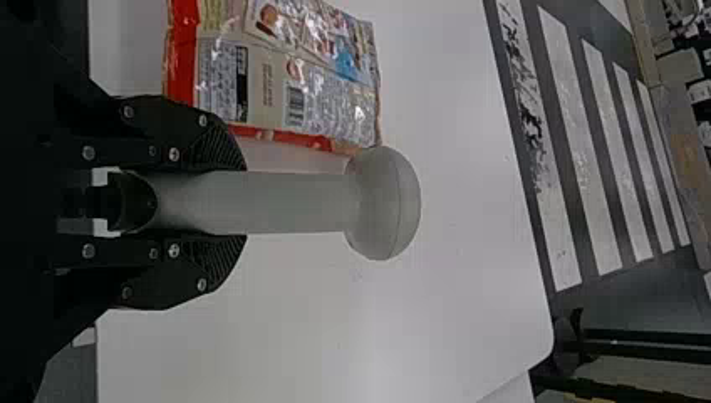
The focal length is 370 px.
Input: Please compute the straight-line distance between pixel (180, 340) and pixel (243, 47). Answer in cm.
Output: It comes to 22.1 cm.
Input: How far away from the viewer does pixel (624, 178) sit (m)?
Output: That's 3.557 m.
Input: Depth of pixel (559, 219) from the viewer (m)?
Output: It's roughly 2.437 m from the lens.
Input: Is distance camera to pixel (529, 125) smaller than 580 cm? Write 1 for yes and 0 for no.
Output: 1
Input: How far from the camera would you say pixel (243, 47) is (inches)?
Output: I'd say 11.0 in.
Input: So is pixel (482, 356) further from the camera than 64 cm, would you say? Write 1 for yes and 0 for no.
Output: 0
